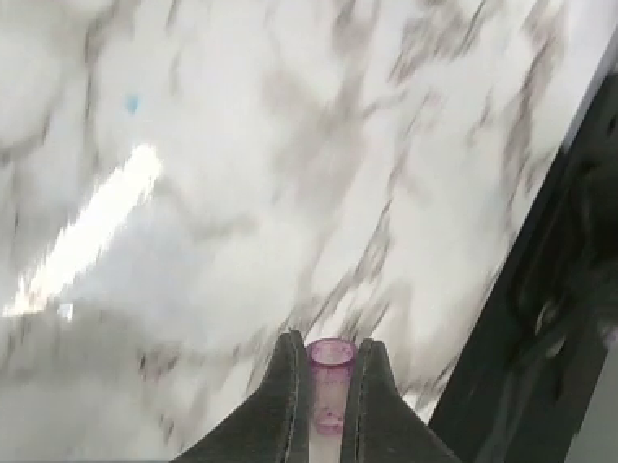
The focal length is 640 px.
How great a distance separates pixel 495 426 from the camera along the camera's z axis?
302 mm

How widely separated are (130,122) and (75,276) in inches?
1.82

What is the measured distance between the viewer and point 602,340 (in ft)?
1.257

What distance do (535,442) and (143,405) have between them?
229 mm

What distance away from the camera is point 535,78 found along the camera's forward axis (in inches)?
13.44

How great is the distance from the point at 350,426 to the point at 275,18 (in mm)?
169

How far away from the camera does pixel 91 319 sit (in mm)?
178

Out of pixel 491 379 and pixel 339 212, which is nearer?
pixel 339 212

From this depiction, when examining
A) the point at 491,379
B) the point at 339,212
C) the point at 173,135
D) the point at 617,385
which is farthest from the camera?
the point at 617,385

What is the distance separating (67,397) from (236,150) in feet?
0.296

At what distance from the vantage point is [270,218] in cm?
21.9

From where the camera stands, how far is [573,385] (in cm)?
35.6

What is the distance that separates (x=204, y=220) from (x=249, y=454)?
12.8 centimetres

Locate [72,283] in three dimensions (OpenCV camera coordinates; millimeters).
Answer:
(-63, 14, 175)

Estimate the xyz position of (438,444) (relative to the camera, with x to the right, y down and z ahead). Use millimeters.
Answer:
(17, 28, 82)

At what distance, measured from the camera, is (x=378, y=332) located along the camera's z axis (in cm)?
25.2

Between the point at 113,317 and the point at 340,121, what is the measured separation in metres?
0.112

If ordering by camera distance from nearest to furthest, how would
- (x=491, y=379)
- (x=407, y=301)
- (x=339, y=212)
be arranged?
(x=339, y=212) → (x=407, y=301) → (x=491, y=379)

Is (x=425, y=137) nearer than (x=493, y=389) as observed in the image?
Yes

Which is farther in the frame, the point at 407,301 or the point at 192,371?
the point at 407,301

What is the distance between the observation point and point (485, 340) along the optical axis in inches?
11.79

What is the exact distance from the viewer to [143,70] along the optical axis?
191 millimetres

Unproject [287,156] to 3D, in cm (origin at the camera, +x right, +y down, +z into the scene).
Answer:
(-0.7, -2.6, 22.5)
